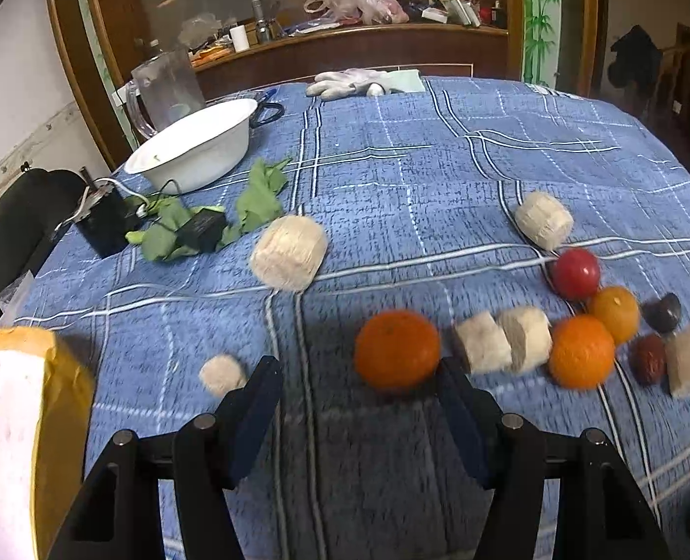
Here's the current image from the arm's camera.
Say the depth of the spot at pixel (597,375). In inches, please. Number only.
3.6
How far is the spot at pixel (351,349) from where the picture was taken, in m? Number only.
0.138
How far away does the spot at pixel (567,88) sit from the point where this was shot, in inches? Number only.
24.5
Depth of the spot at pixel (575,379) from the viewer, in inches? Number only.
3.8
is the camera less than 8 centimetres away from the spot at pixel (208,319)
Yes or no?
No.
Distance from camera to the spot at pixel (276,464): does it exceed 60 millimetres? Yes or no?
Yes.
